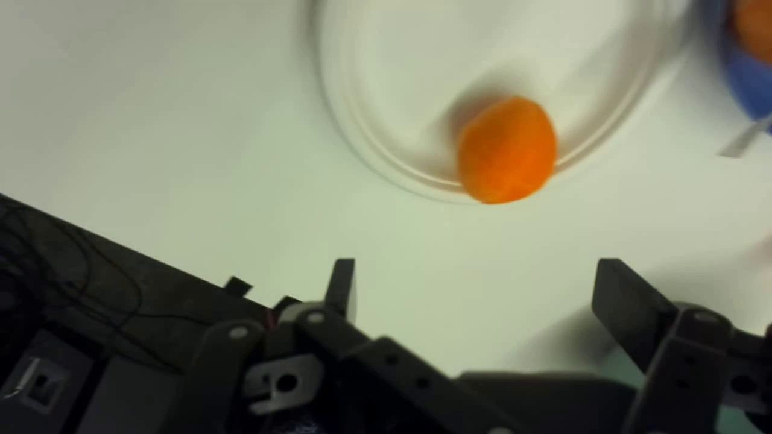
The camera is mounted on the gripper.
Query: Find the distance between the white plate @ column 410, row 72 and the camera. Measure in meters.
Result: 0.230m
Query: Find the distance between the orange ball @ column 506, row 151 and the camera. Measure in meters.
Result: 0.221m
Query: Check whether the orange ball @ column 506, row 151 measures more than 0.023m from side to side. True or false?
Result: true
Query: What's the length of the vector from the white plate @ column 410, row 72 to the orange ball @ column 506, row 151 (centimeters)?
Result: 6.4cm
